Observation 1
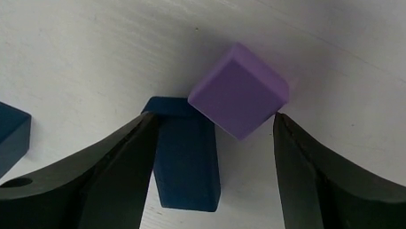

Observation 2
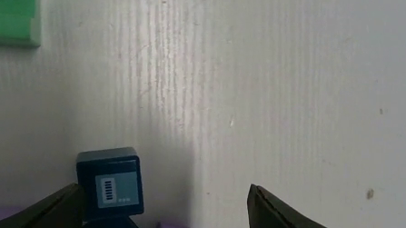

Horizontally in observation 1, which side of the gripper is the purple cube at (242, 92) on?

Right

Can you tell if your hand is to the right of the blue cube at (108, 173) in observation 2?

Yes

